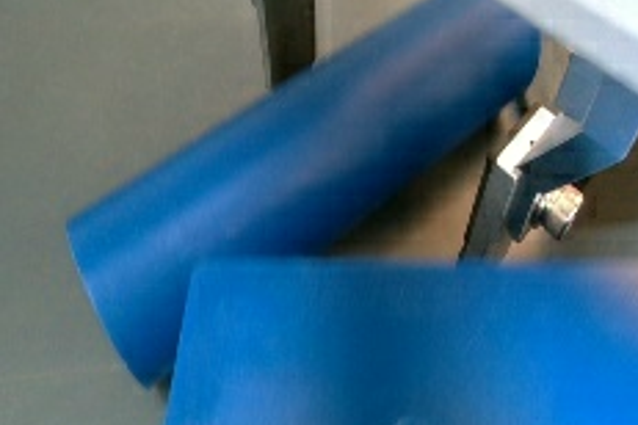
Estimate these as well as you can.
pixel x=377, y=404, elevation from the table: 4.9 cm
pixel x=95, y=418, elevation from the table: 0.0 cm
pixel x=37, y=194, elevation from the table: 0.0 cm
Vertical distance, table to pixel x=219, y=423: 4.8 cm
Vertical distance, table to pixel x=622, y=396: 5.0 cm
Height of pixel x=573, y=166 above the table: 4.4 cm
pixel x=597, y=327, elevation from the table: 5.0 cm
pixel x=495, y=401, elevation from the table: 4.9 cm
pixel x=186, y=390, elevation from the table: 4.8 cm
